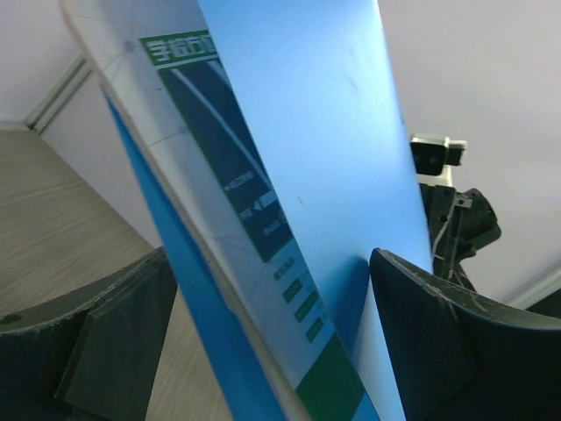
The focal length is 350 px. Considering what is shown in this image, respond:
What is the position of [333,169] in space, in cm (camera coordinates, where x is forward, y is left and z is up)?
(15.1, -2.3, 1.9)

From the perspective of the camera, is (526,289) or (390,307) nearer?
(390,307)

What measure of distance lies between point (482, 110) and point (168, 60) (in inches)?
29.54

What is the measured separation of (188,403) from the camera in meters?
0.538

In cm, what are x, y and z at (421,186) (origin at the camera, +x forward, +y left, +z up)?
(36.9, -15.0, 2.8)

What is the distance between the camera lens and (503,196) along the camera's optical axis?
0.721m

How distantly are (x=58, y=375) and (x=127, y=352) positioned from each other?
0.032 metres

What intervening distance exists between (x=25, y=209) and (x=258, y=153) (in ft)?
1.967

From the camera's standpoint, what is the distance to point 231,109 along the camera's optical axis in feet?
0.368

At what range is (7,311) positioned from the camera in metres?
0.420

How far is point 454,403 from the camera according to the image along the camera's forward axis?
7.8cm

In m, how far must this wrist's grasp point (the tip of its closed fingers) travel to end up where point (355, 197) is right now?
0.047

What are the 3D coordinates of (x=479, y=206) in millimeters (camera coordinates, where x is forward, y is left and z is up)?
(420, -244, 7)

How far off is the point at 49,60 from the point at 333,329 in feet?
2.520

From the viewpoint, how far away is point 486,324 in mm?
66

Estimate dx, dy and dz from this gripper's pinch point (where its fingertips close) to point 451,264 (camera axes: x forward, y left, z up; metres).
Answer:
(0.205, -0.180, -0.036)

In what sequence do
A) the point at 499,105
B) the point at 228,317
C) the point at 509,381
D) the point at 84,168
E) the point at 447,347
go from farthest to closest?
the point at 84,168, the point at 499,105, the point at 228,317, the point at 447,347, the point at 509,381

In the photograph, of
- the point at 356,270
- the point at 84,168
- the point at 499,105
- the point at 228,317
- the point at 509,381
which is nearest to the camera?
the point at 509,381

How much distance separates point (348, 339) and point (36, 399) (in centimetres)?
10.1

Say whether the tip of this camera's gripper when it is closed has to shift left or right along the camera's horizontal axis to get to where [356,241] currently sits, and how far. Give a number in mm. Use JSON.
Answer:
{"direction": "right", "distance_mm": 37}

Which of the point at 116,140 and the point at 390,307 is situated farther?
the point at 116,140

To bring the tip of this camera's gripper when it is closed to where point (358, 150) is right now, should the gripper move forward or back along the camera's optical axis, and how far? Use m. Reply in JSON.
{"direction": "forward", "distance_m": 0.026}

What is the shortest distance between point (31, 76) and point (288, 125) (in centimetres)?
73.4

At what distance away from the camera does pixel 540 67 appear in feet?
2.172

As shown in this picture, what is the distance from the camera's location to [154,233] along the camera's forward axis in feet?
2.486

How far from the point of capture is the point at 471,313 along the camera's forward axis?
0.074 metres

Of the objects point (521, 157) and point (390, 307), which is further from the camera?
point (521, 157)
